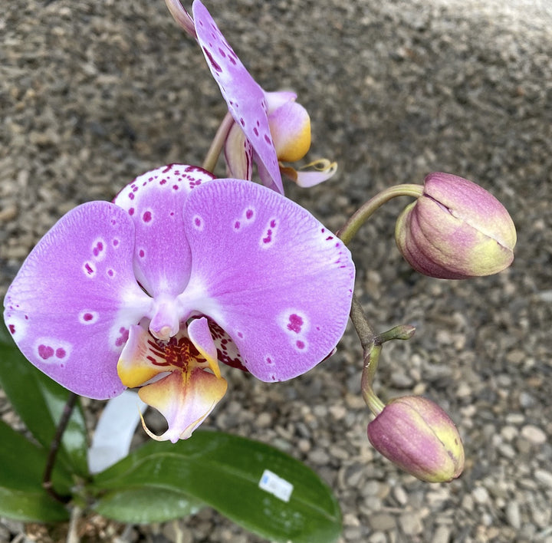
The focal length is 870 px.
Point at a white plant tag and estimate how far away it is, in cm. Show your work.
Position in the image: (276, 485)
Edge pixels: (261, 476), (290, 495)
Span in the image = sqrt((290 - 261)^2 + (495 - 476)^2) = 35 px
Actual span ≈ 1.5 cm
Distance from the camera = focal length * actual span / span in the image = 870 * 1.5 / 35 = 37.3 cm
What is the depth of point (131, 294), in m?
0.271
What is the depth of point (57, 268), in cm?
25.4
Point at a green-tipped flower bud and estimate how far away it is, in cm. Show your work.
Position in the image: (456, 231)
Edge pixels: (399, 217), (514, 245)
Span in the image = sqrt((514 - 399)^2 + (245 - 217)^2) = 118 px
Actual span ≈ 3.5 cm
Distance from the camera = focal length * actual span / span in the image = 870 * 3.5 / 118 = 25.8 cm
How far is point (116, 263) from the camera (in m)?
0.263
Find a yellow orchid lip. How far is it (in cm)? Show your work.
Position in the image: (180, 379)
Edge pixels: (142, 327), (197, 425)
Span in the image = sqrt((197 - 142)^2 + (425 - 327)^2) = 112 px
Actual span ≈ 3.5 cm
Distance from the camera = focal length * actual span / span in the image = 870 * 3.5 / 112 = 27.2 cm
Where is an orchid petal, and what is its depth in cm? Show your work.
Position in the image: (267, 276)
Edge pixels: (209, 184), (320, 360)
Span in the image = sqrt((320 - 209)^2 + (360 - 184)^2) = 208 px
Actual span ≈ 6.2 cm
Distance from the camera = focal length * actual span / span in the image = 870 * 6.2 / 208 = 25.9 cm
